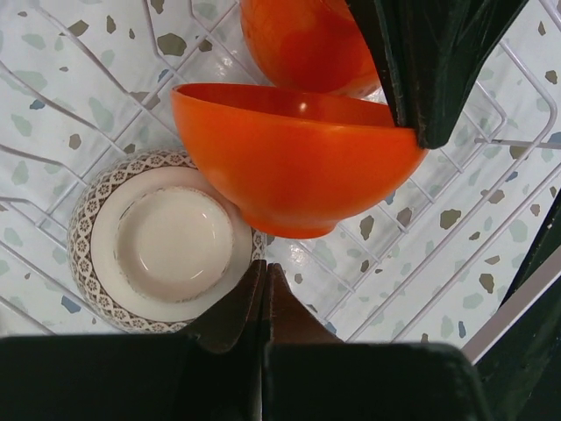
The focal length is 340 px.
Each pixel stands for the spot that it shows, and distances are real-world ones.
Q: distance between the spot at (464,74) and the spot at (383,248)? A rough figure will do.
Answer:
18 cm
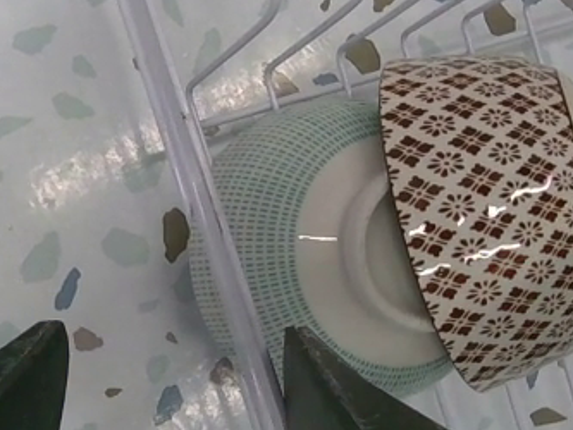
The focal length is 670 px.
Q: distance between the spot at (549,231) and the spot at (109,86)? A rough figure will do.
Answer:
16 cm
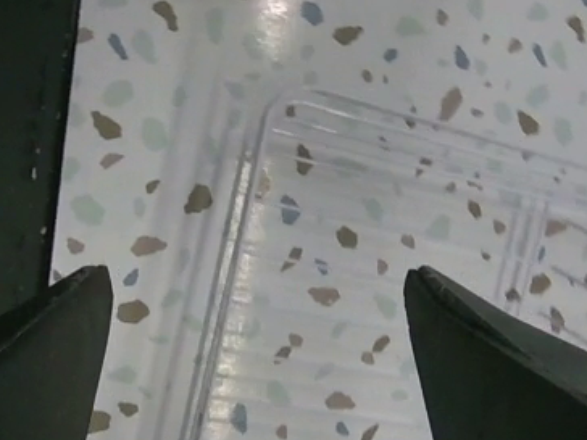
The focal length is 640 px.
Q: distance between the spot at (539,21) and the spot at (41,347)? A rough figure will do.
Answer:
41 cm
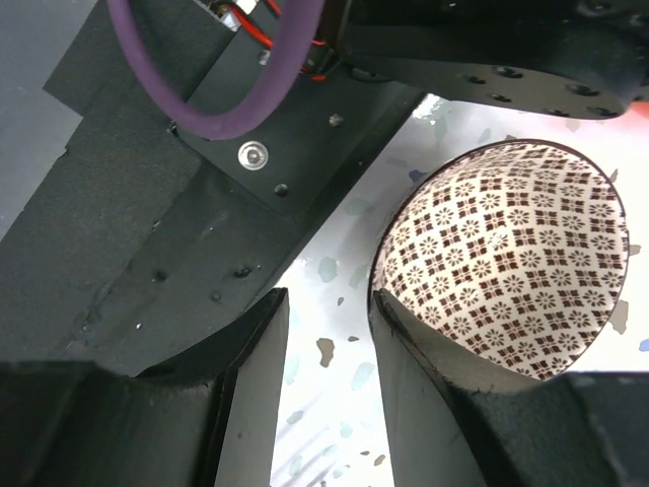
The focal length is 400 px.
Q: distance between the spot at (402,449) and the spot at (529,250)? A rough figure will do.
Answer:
14 cm
